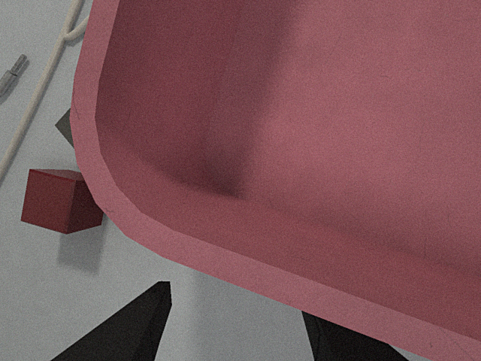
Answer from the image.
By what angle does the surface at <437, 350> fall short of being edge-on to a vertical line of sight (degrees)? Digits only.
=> 90
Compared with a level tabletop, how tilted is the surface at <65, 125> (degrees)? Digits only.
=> 0
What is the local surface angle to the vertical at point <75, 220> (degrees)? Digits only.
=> 0
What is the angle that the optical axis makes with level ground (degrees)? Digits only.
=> 80
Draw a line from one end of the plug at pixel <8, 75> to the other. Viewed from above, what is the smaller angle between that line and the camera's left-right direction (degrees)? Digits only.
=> 47
